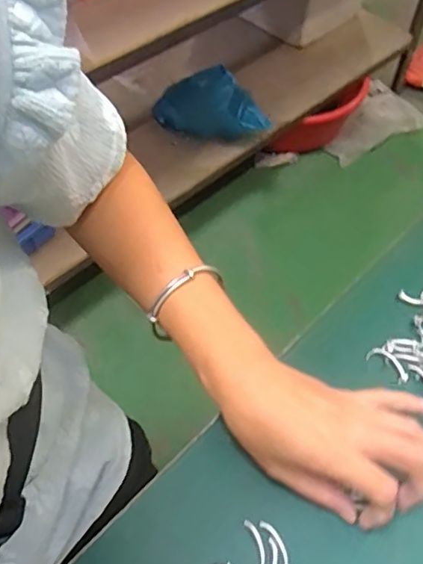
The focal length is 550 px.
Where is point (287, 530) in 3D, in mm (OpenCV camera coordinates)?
(46, 151, 335)

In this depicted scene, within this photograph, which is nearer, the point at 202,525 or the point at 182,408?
the point at 202,525

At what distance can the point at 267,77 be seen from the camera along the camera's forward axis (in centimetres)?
153.0

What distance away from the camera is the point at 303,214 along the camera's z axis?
1374 mm

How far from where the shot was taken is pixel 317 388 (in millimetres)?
348

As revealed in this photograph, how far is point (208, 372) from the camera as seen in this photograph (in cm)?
35.0

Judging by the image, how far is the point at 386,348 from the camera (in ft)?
1.35

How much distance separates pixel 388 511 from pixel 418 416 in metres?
0.06

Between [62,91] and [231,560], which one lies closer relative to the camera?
[62,91]

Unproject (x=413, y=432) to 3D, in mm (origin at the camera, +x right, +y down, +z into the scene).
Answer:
(120, 90, 329)

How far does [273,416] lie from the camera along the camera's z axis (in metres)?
0.33

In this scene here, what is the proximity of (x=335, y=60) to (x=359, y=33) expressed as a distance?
0.26 metres

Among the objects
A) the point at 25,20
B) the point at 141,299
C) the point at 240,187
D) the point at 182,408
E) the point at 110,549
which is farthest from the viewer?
the point at 240,187

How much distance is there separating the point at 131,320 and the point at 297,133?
718 mm

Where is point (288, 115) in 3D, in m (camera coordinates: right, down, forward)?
(0.212, -0.459, 1.511)

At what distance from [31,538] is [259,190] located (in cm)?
119.4

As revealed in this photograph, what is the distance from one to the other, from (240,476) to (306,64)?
1.32m

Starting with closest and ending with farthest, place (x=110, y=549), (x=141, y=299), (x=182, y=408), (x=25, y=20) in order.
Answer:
(x=25, y=20) < (x=110, y=549) < (x=141, y=299) < (x=182, y=408)

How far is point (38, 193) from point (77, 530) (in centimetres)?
25.3

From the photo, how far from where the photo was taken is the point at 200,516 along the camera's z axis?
0.34 meters

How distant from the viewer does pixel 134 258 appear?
15.00 inches

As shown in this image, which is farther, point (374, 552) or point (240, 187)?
point (240, 187)

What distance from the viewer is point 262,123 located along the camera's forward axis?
1.25 meters
